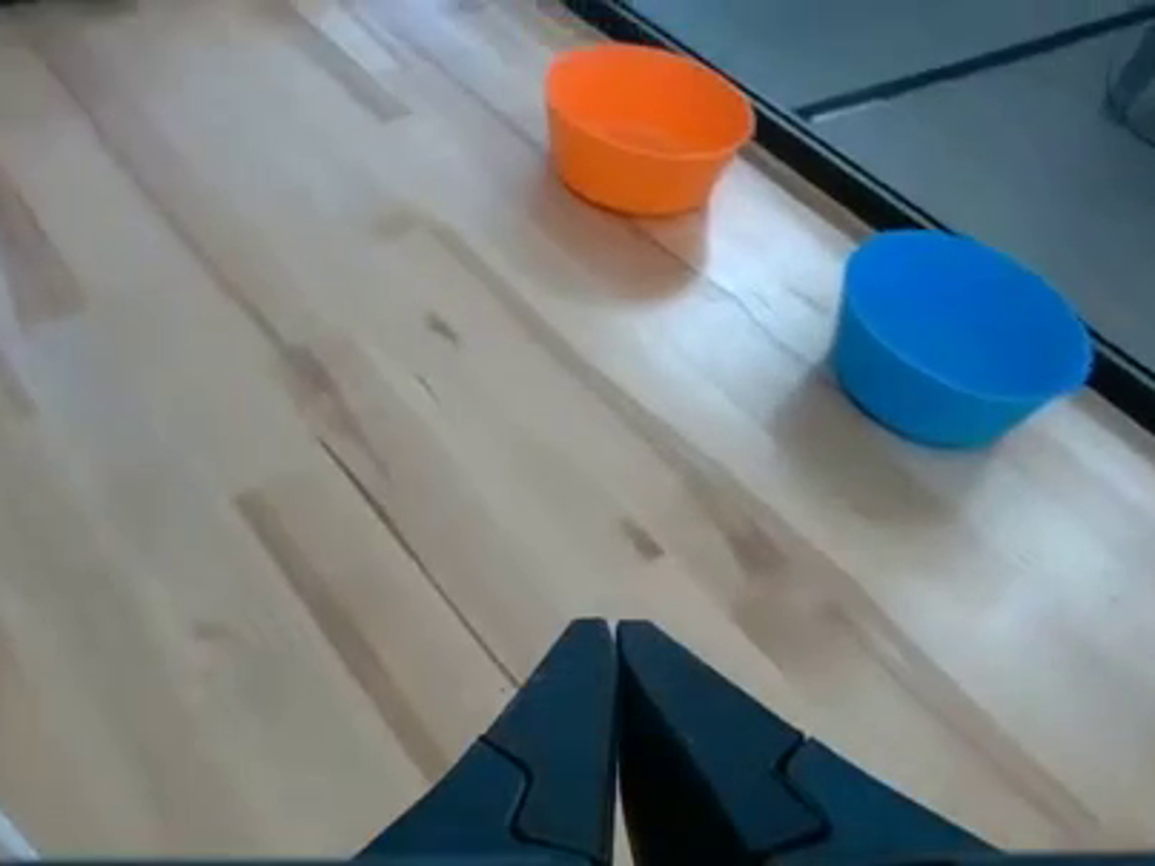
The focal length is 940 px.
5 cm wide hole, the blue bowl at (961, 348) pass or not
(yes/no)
no
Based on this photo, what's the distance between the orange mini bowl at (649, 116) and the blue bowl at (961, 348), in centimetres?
Around 23.3 cm, point to point.
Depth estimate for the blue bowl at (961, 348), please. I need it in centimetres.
Its depth is about 47.4 cm.
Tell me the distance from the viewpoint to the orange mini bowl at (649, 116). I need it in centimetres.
Approximately 56.2 cm.
